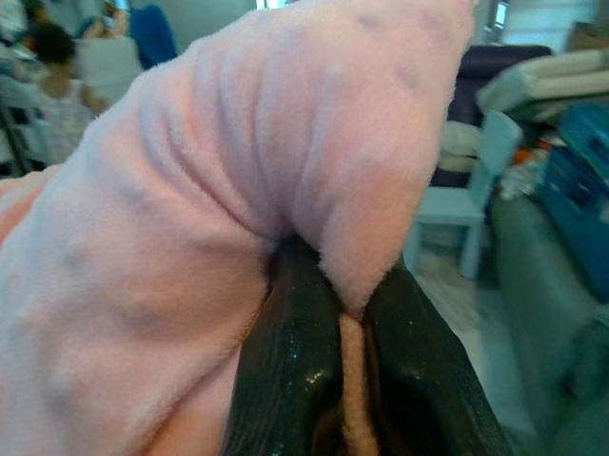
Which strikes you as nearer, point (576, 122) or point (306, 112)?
point (306, 112)

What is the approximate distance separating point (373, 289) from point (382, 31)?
0.179 ft

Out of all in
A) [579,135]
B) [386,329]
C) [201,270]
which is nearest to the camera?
[386,329]

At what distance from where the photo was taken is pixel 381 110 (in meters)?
0.071

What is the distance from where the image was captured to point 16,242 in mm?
96

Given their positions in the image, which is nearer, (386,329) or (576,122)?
(386,329)

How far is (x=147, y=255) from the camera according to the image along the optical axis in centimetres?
8.2

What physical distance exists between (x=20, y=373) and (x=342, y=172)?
0.078m

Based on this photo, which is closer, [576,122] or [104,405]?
[104,405]

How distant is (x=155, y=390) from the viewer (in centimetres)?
7.8

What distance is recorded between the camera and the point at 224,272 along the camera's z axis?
0.280 ft

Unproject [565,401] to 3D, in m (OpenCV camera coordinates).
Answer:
(0.538, 0.359, 0.799)

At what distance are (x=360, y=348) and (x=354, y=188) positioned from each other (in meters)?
0.027

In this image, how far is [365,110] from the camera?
0.071 meters

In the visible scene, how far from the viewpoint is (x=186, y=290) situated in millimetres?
83

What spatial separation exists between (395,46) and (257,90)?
3.0 cm

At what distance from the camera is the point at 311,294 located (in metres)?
0.067

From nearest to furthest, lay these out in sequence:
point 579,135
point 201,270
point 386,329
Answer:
point 386,329 → point 201,270 → point 579,135

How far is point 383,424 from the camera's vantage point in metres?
0.062

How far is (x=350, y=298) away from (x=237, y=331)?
3.1cm

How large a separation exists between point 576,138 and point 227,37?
1.125 metres

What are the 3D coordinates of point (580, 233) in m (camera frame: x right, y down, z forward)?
(0.612, 0.013, 0.855)

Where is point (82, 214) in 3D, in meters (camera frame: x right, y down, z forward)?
(-0.051, -0.003, 0.088)
